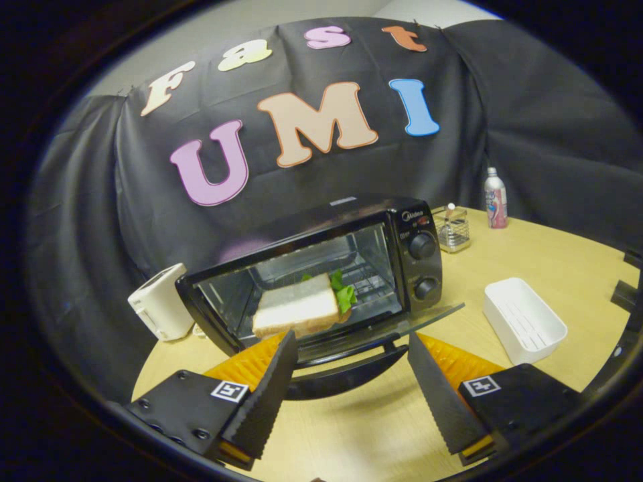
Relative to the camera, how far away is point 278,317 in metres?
0.245

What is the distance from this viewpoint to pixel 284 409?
208 mm

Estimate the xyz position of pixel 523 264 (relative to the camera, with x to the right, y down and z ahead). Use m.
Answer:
(0.405, 0.051, 0.302)

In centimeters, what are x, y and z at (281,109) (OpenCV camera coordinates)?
(-15.6, -51.5, 61.6)

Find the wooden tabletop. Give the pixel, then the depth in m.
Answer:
(522, 260), 0.315 m

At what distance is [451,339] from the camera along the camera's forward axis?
0.776ft

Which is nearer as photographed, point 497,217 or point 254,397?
point 254,397

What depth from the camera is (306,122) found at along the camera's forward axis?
642 mm

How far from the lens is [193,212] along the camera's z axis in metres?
0.706

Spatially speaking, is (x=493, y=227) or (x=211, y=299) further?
(x=493, y=227)

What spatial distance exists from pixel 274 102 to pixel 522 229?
0.915m

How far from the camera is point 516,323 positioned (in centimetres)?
17.5

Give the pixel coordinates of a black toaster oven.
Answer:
(348, 268)

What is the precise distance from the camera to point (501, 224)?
47.4cm

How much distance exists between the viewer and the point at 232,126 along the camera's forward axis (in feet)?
2.024

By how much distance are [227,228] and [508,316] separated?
817mm

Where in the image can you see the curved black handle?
(348, 374)

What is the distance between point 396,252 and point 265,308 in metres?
0.190

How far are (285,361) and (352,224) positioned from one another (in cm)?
17.6

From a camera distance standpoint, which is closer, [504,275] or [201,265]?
[201,265]
